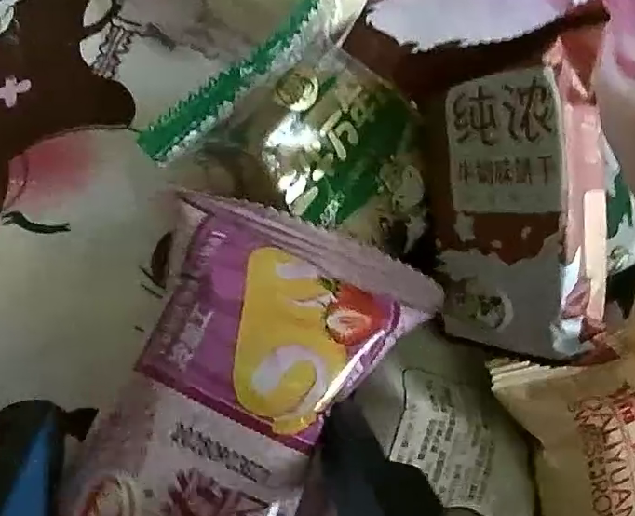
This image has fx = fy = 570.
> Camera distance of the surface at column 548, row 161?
11.8 centimeters
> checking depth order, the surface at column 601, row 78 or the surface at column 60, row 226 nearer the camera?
the surface at column 60, row 226
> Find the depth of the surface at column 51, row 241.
13.7 centimeters
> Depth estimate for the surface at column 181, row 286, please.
11.0 centimeters
